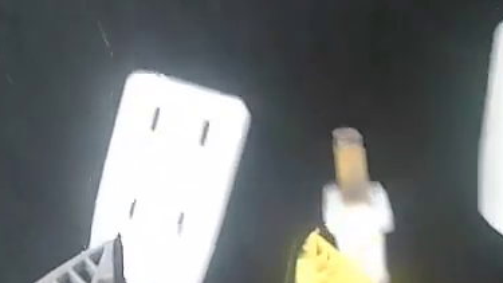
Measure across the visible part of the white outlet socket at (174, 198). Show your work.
Real size ≈ 3.2 cm
Edge pixels: (102, 179), (224, 212)
Apparent size = sqrt((224 - 102)^2 + (212 - 179)^2) = 126 px
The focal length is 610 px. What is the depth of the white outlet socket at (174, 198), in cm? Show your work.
Distance from the camera = focal length * real size / apparent size = 610 * 3.2 / 126 = 15.5 cm
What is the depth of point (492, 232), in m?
0.14
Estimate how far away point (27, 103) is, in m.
0.16
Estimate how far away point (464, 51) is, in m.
0.14
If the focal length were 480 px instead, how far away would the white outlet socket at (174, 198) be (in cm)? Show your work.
Distance from the camera = focal length * real size / apparent size = 480 * 3.2 / 126 = 12.2 cm
